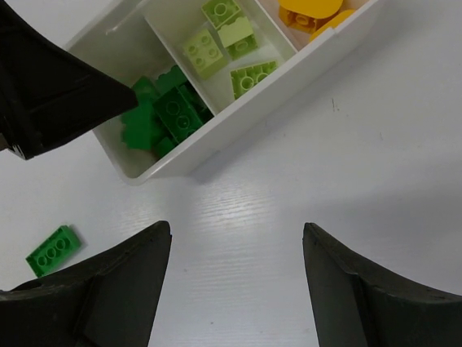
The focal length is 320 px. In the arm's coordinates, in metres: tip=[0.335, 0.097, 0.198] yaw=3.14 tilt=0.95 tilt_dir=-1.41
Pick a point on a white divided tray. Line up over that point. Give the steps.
White divided tray: at (136, 40)
Going straight down, the gripper lands at: (283, 217)
Gap right in the picture ≈ -0.135 m
Gap up in the picture ≈ 0.173 m
Picture right, in the arm's axes = (cos(yaw), sin(yaw)) = (cos(3.14), sin(3.14)) = (-1.000, 0.002)
Picture up, in the arm's axes = (-sin(yaw), cos(yaw)) = (-0.002, -1.000)
Move = gap right × picture right + gap up × picture up = -0.135 × (-1.000, 0.002) + 0.173 × (-0.002, -1.000) = (0.135, -0.173) m
New position = tip + move = (0.335, 0.097) + (0.135, -0.173) = (0.470, -0.076) m
Length of the move = √(0.135² + (-0.173)²) = 0.219 m
Lined up to begin with (within 0.02 m)? 0.219 ≥ 0.02, so no
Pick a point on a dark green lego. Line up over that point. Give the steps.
Dark green lego: at (63, 243)
Going straight down, the gripper lands at: (283, 217)
Gap right in the picture ≈ -0.254 m
Gap up in the picture ≈ -0.031 m
Picture right, in the arm's axes = (cos(yaw), sin(yaw)) = (cos(3.14), sin(3.14)) = (-1.000, 0.002)
Picture up, in the arm's axes = (-sin(yaw), cos(yaw)) = (-0.002, -1.000)
Move = gap right × picture right + gap up × picture up = -0.254 × (-1.000, 0.002) + (-0.031) × (-0.002, -1.000) = (0.254, 0.030) m
New position = tip + move = (0.335, 0.097) + (0.254, 0.030) = (0.589, 0.127) m
Length of the move = √(0.254² + 0.030²) = 0.256 m
Lined up to begin with (within 0.02 m)? 0.256 ≥ 0.02, so no
